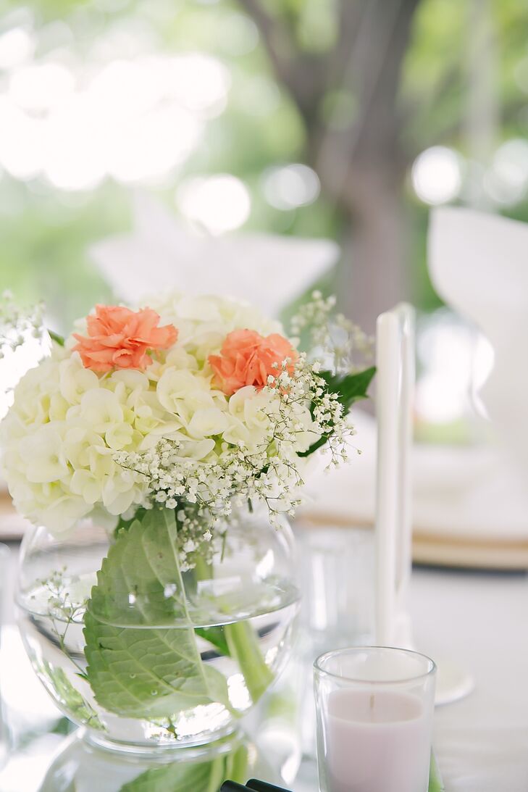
Give me the width of the round glass vase at x=159, y=624, please. Use m.
0.151
At what distance from the camera does the white napkin at x=210, y=261 appear (m)?
1.188
Depth reading at the coral carnation at x=122, y=338 (m)?
0.631
Longest visible extent of the coral carnation at x=122, y=338 (m)?
0.055
